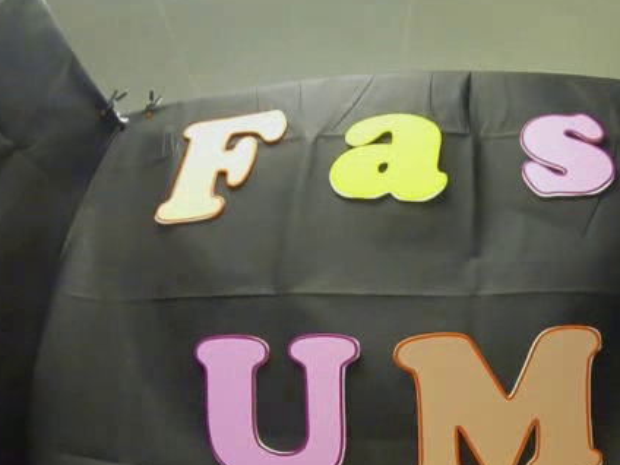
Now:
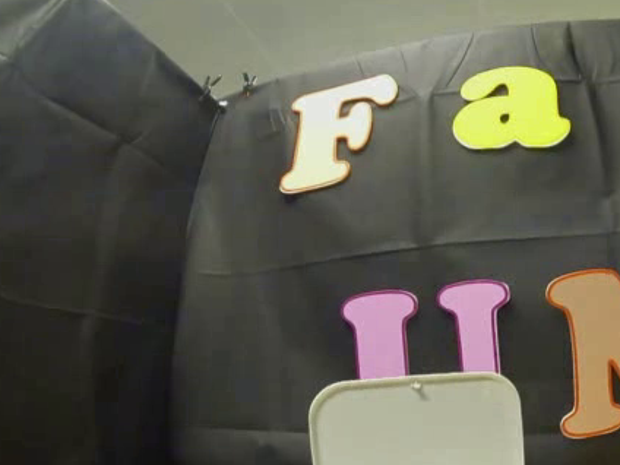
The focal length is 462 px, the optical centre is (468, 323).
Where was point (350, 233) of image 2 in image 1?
[213, 271]
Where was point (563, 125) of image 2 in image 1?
[440, 179]
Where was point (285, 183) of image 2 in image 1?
[161, 212]
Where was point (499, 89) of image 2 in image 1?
[383, 137]
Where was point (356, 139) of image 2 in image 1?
[235, 175]
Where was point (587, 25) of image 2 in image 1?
[489, 76]
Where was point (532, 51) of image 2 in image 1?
[427, 100]
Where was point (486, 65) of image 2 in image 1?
[377, 109]
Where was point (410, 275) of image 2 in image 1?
[264, 322]
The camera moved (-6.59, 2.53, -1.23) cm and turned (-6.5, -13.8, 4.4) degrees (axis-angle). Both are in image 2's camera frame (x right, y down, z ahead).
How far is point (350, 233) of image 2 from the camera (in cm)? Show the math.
Same point in image 1: (213, 271)
Lens distortion: too large to triangulate
Depth ≈ 85.8 cm
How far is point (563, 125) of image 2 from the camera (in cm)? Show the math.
Same point in image 1: (440, 179)
Lens distortion: too large to triangulate
Depth ≈ 80.7 cm
